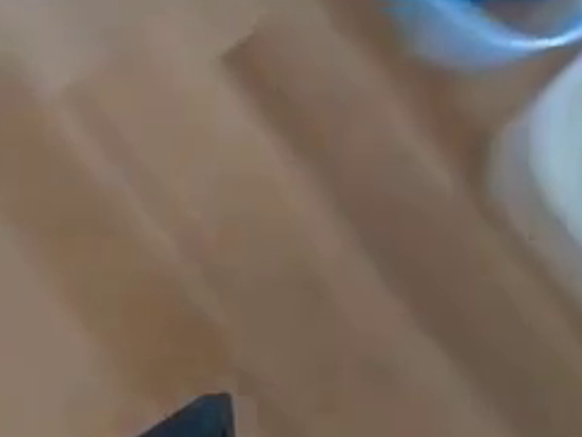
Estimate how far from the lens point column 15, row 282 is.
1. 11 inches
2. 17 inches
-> 1
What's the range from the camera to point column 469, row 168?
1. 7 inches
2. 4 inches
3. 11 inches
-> 3
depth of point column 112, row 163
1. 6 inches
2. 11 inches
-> 2
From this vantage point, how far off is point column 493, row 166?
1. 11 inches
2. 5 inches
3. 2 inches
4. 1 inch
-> 1
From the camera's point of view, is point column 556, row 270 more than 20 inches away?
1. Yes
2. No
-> 2
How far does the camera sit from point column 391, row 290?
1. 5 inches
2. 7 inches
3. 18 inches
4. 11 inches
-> 4
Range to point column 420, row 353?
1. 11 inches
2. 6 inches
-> 1
